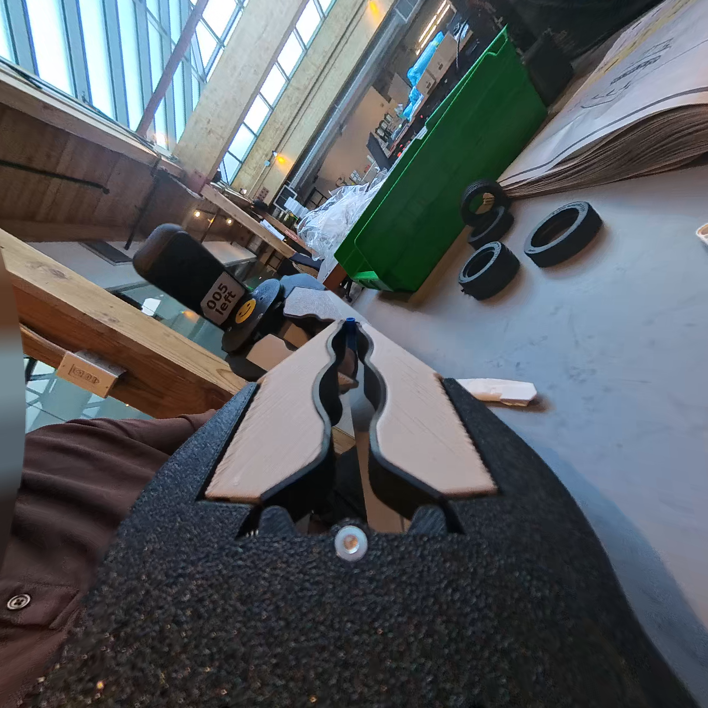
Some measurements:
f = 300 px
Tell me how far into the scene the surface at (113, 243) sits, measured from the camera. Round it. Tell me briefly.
Measured from the camera, the surface at (113, 243) is 14 feet away.

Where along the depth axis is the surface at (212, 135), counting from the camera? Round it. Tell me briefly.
In this image, the depth of the surface at (212, 135) is roughly 15 feet.

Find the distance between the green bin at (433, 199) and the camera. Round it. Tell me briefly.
Seen from the camera, the green bin at (433, 199) lies at a depth of 1 foot.

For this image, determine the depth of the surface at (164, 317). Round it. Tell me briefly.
From where the picture was taken, the surface at (164, 317) is about 13 feet away.

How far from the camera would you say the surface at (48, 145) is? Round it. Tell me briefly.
The distance from the camera to the surface at (48, 145) is 9 feet.

